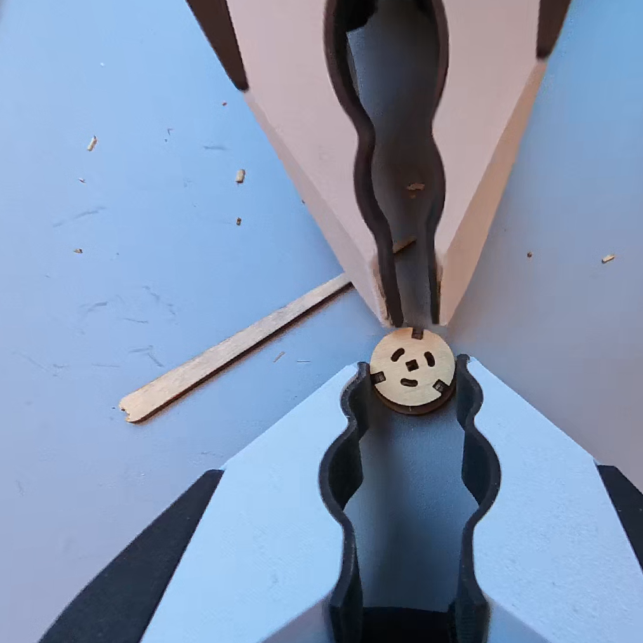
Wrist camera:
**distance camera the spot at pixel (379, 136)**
About 18.4 centimeters

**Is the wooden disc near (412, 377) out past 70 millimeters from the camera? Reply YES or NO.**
YES

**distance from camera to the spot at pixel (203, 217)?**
About 18.8 centimeters

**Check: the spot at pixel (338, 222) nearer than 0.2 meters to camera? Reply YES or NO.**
YES

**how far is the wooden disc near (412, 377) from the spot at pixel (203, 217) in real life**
About 9.1 centimeters

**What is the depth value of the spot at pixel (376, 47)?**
About 19.7 centimeters

